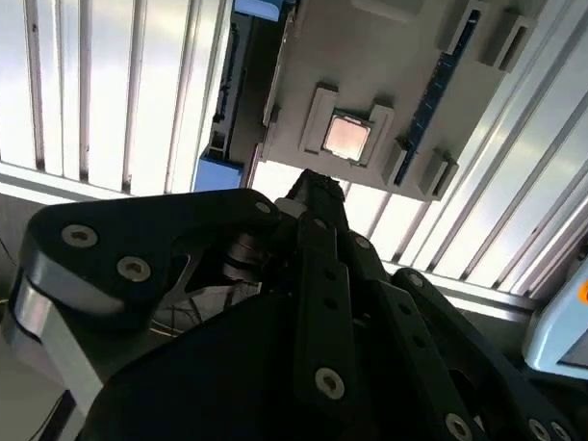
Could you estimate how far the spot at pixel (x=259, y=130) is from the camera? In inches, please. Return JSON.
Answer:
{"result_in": 6.7}
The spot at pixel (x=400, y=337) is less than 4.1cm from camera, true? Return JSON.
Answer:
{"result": false}
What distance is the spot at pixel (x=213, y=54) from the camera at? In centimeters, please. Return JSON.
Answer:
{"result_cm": 29.9}
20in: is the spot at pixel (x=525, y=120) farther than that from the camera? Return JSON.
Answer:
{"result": false}
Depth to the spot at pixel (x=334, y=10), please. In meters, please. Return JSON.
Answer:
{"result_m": 0.272}
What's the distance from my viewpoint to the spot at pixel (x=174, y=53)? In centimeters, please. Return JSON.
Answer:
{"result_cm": 29.9}
